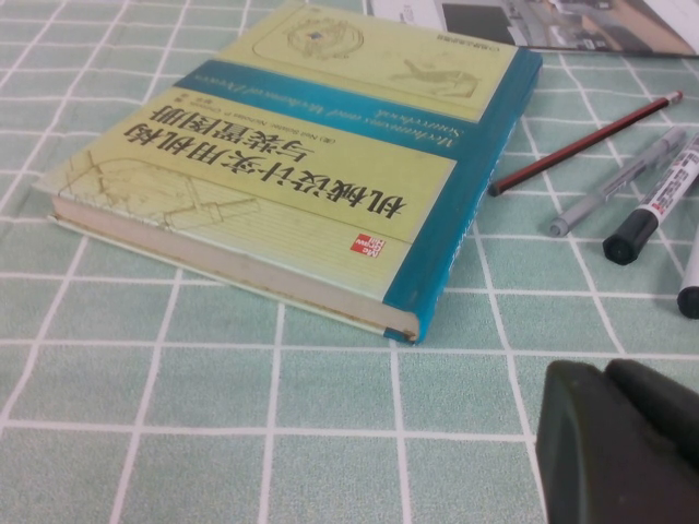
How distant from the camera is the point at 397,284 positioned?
10.59 inches

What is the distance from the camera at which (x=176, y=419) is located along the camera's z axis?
0.250 meters

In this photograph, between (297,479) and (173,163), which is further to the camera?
(173,163)

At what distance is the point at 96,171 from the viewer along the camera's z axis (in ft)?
1.089

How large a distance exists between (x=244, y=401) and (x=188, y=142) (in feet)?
0.521

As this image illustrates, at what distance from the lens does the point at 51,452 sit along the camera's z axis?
0.789 feet

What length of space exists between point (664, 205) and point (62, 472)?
29.1 cm

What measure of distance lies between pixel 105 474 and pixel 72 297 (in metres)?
0.095

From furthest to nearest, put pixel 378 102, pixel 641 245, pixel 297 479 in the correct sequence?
pixel 378 102, pixel 641 245, pixel 297 479

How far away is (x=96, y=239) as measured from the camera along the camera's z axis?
12.77 inches

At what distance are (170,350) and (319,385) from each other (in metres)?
0.065

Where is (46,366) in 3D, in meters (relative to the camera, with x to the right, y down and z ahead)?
(-0.123, 0.039, 0.269)

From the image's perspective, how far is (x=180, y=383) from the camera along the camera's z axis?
263 millimetres

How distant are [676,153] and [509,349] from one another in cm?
18.8

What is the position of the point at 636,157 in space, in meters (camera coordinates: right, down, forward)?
(0.158, -0.062, 0.373)

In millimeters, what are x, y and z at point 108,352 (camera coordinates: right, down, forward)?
(-100, 34, 275)

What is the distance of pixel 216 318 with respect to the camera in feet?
0.943

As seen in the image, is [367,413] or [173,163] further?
[173,163]

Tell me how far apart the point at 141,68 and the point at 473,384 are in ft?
1.088

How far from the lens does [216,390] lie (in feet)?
0.853

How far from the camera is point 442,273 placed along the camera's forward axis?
0.274 metres

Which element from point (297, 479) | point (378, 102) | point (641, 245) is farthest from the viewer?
point (378, 102)
